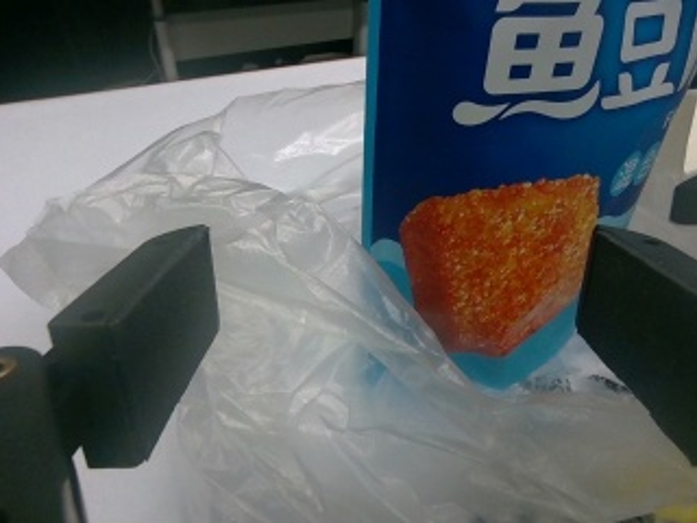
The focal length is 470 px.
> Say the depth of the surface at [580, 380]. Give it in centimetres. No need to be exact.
22 cm
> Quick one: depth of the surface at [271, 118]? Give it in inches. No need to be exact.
9 in
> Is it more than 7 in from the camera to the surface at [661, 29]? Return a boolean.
false
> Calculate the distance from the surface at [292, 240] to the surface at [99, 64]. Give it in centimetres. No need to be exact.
181 cm
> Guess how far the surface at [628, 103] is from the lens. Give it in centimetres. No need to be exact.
14 cm
